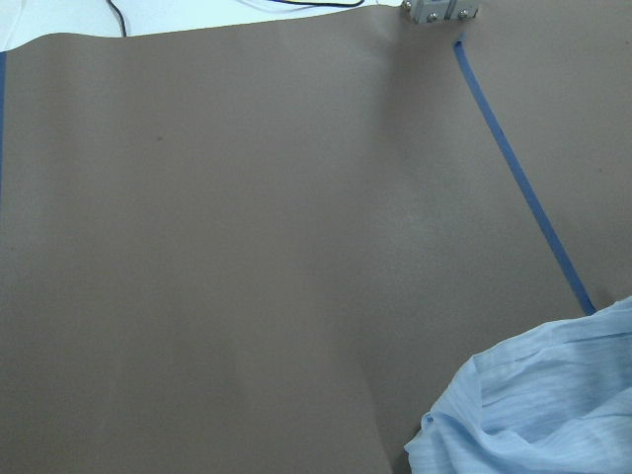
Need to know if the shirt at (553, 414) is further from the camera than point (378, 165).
No.
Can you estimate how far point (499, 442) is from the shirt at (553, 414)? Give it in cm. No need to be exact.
4 centimeters.
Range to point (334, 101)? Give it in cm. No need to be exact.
39 centimeters.
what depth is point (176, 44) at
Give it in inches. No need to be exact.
16 inches.
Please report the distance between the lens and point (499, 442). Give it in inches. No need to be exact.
11 inches.
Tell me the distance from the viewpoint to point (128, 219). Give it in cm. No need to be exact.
33 centimeters.
